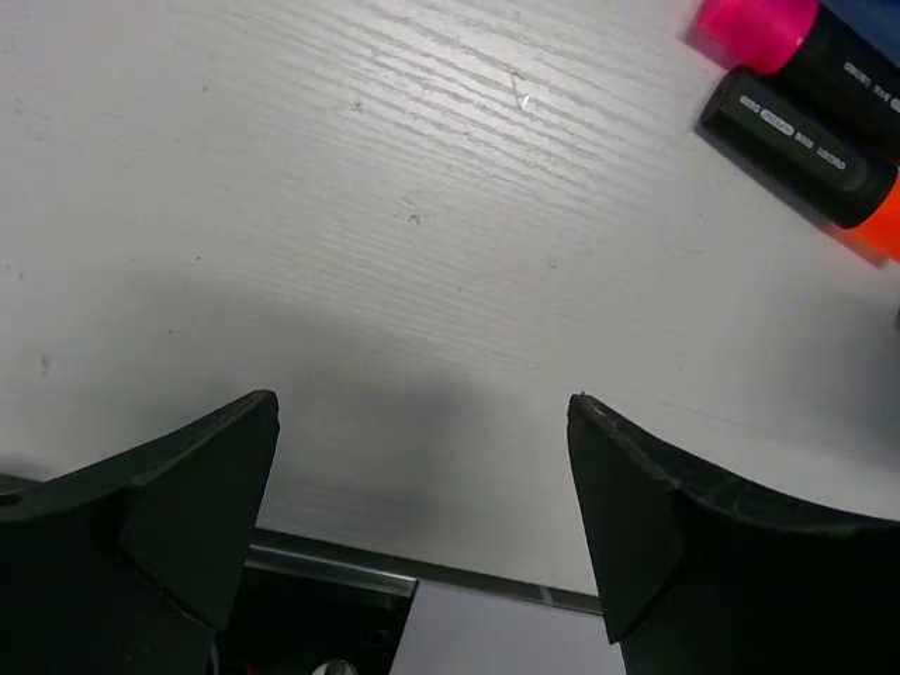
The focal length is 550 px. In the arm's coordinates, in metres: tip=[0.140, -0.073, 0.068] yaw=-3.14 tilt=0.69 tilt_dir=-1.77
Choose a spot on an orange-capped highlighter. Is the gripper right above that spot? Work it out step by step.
Orange-capped highlighter: pixel (848, 182)
Where the gripper would land: (399, 353)
Error right in the picture ≈ 0.163 m
Error up in the picture ≈ 0.064 m
Picture right, in the arm's axes = (cos(yaw), sin(yaw)) = (cos(-3.14), sin(-3.14)) = (-1.000, -0.002)
Picture up, in the arm's axes = (-sin(yaw), cos(yaw)) = (0.002, -1.000)
Move = error right * picture right + error up * picture up = 0.163 * (-1.000, -0.002) + 0.064 * (0.002, -1.000) = (-0.163, -0.064) m
Target = tip + move = (0.140, -0.073) + (-0.163, -0.064) = (-0.023, -0.137) m
Distance to move = sqrt((-0.163)^2 + (-0.064)^2) = 0.175 m
Lined up (within 0.02 m)? 0.175 >= 0.02, so no
